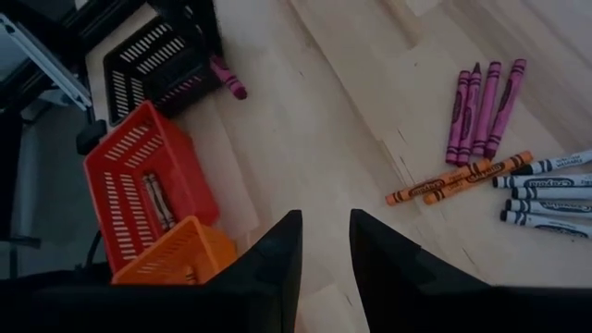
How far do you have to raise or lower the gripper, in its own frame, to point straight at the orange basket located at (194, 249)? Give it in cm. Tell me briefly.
Go 12.7 centimeters down.
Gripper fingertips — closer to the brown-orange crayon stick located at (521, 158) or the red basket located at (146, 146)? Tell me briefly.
The brown-orange crayon stick is the closer one.
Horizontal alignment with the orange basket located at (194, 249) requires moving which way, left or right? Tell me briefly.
I'm going with left.
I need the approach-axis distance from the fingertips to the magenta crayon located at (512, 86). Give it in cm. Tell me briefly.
About 15.0 centimeters.
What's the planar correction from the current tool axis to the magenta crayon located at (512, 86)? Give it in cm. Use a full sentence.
The gripper should go 16.1 centimeters to the right and 3.3 centimeters up.
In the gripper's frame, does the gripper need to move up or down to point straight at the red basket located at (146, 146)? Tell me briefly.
It's down in the gripper's frame.
